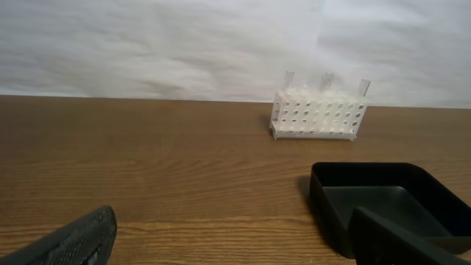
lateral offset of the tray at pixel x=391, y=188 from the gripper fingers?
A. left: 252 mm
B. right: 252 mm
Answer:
B. right: 252 mm
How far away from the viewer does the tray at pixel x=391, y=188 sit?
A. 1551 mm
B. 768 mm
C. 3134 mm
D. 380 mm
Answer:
D. 380 mm
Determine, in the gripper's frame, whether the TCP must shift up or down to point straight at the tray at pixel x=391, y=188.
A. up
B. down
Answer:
B. down
